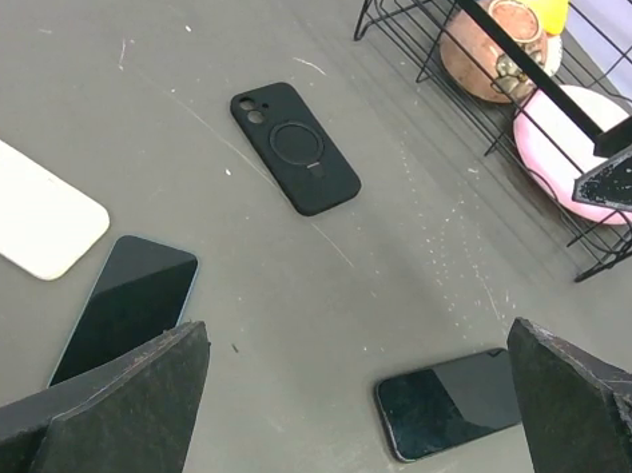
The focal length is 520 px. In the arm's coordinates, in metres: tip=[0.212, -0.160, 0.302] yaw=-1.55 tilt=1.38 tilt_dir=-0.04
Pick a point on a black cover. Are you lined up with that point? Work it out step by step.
Black cover: at (290, 142)
Spot straight below the gripper: (247, 466)
Error right in the image ≈ 0.010 m
Error up in the image ≈ 0.305 m
Image right, in the arm's axes = (cos(yaw), sin(yaw)) = (cos(-1.55), sin(-1.55)) = (0.021, -1.000)
Image up, in the arm's axes = (-sin(yaw), cos(yaw)) = (1.000, 0.021)
Move = error right × image right + error up × image up = 0.010 × (0.021, -1.000) + 0.305 × (1.000, 0.021) = (0.305, -0.004) m
Goal = tip + move = (0.212, -0.160) + (0.305, -0.004) = (0.517, -0.164) m
Length of the move = √(0.305² + (-0.004)²) = 0.305 m
Lined up (within 0.02 m)? 0.305 ≥ 0.02, so no
